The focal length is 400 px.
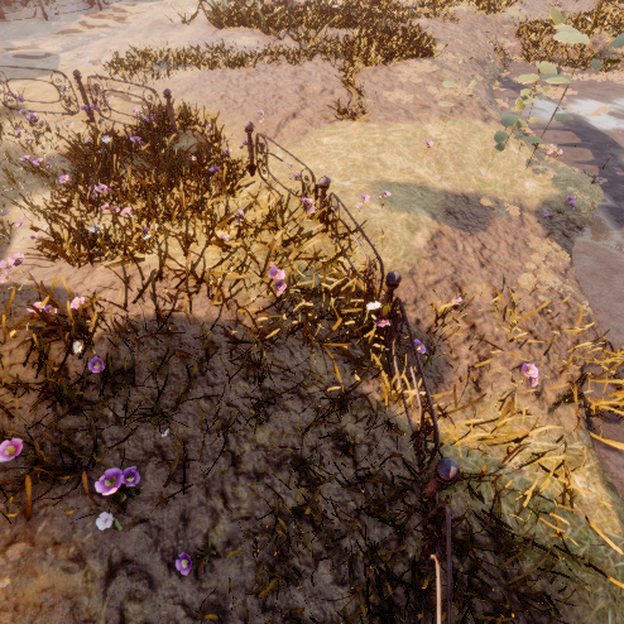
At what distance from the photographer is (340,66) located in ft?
36.7

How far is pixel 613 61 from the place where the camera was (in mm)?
6622

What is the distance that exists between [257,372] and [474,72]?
12.1 meters

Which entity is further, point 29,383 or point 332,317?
point 332,317

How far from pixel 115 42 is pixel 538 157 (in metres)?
11.9

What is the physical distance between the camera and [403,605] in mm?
2864

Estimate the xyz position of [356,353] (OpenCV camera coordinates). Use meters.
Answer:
(0.51, 0.46, 4.57)

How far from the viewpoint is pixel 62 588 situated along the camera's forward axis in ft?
9.26

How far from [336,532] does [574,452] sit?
9.52ft

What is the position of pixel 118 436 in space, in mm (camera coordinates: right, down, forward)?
(-1705, 1094, 3545)

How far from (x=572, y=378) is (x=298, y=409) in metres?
3.66

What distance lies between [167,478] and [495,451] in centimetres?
306

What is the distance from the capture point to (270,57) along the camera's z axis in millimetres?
11263

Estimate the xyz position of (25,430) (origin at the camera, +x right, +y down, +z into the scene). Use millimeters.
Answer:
(-2408, 994, 3393)

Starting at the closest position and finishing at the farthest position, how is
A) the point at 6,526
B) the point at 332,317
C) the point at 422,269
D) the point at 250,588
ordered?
the point at 250,588, the point at 6,526, the point at 332,317, the point at 422,269

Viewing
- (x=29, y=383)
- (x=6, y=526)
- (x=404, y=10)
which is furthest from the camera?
(x=404, y=10)

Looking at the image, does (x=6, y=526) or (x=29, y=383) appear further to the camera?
(x=29, y=383)

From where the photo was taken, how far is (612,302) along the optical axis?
612cm

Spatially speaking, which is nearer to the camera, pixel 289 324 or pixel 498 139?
pixel 289 324

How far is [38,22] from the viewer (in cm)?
1315

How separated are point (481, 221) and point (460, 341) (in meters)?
2.86

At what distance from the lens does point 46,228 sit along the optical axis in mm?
5897

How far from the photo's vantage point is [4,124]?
7.97 meters
